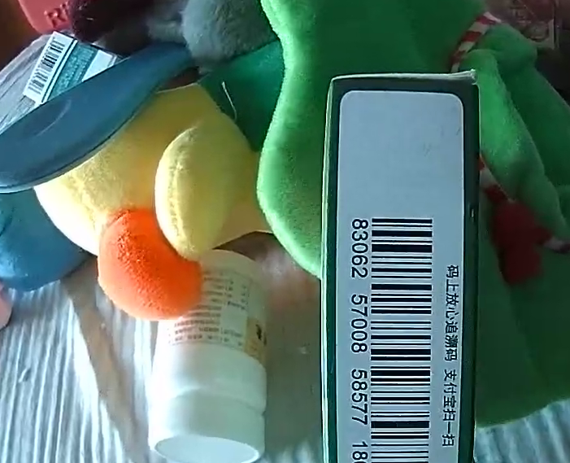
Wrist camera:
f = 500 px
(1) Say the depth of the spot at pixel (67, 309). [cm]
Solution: 26.5
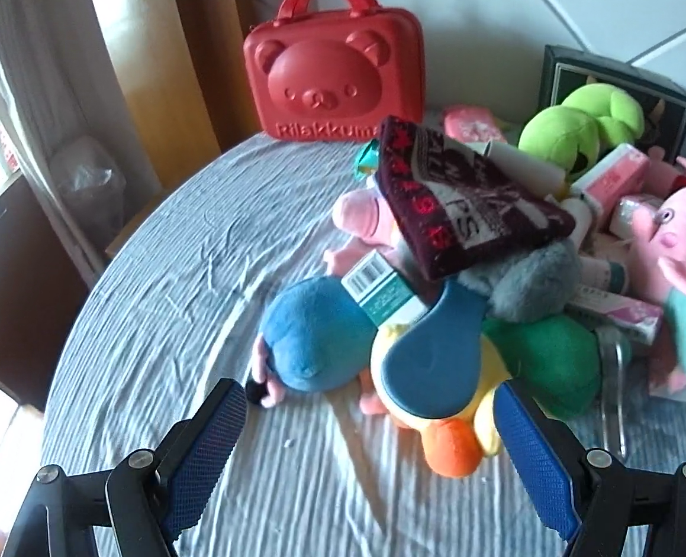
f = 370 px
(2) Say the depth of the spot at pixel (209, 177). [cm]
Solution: 61.5
